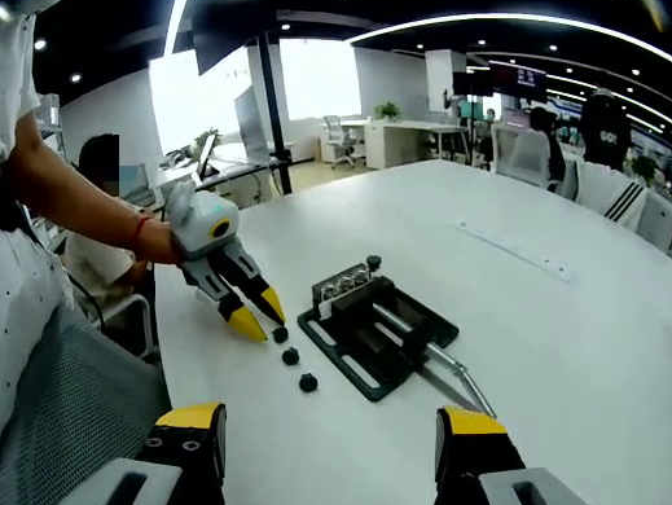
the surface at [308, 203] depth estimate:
72.8 cm
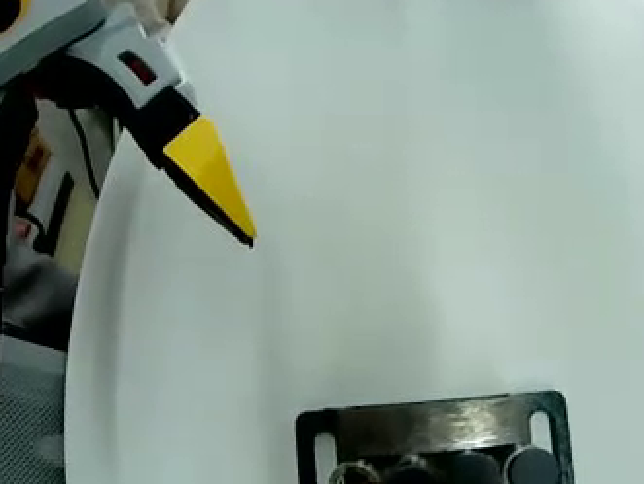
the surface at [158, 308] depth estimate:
25.5 cm
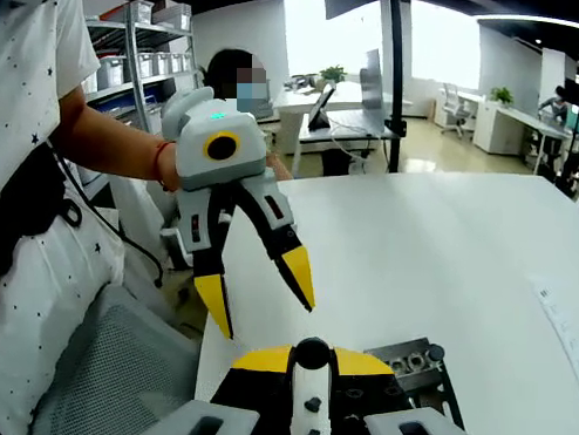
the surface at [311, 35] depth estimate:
341.5 cm
